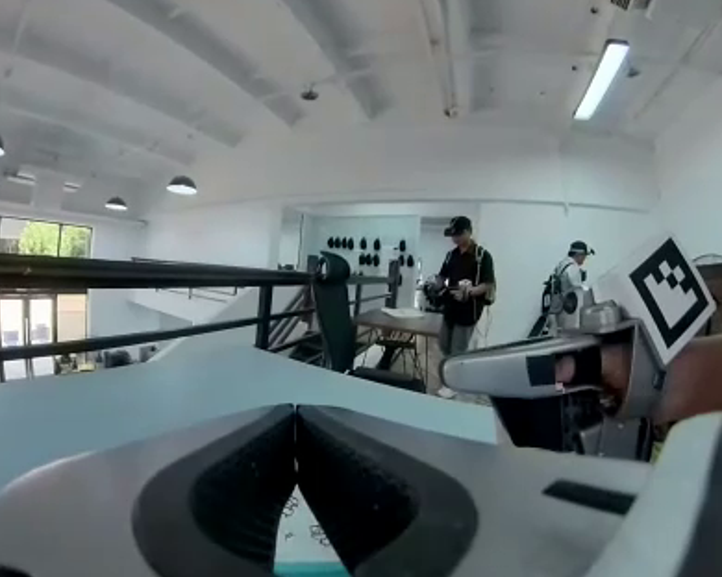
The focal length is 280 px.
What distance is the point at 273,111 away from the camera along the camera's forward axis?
411.0cm

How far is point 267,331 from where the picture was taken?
4.332 ft

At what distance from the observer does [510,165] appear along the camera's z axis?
3875mm

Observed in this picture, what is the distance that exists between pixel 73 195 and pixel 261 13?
556.8cm

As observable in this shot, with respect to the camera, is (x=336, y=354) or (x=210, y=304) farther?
(x=210, y=304)

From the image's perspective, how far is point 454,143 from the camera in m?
4.104

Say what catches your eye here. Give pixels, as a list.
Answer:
- strip light [600, 78]

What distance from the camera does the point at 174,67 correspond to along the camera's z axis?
9.063 ft

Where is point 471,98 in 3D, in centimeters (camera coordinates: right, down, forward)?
(177.9, -278.2, 372.2)

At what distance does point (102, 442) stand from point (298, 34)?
4.136 metres

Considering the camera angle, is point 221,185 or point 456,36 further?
point 221,185

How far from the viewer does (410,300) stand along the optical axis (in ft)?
18.110

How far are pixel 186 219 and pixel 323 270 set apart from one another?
230.10 inches

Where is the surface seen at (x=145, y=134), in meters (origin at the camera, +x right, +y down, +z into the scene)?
(-4.066, -3.058, 3.928)

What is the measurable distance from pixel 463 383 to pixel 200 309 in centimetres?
594.8

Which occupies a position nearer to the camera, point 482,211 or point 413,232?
point 482,211

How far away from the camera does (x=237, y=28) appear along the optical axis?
2.429m

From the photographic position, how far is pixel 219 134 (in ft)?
15.036
